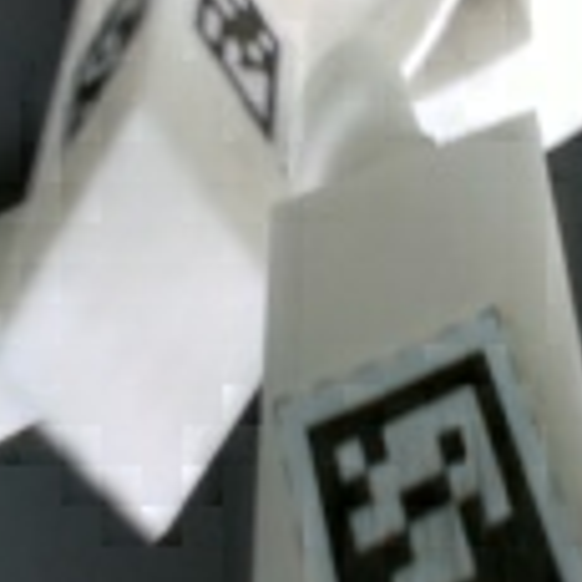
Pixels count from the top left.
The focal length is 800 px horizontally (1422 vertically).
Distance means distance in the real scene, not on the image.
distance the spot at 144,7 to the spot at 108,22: 2 cm
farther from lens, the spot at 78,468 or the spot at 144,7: The spot at 78,468
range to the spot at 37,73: 22 cm
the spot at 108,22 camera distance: 16 cm
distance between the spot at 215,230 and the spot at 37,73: 10 cm
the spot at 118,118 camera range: 13 cm
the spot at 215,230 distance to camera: 13 cm
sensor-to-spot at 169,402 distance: 14 cm
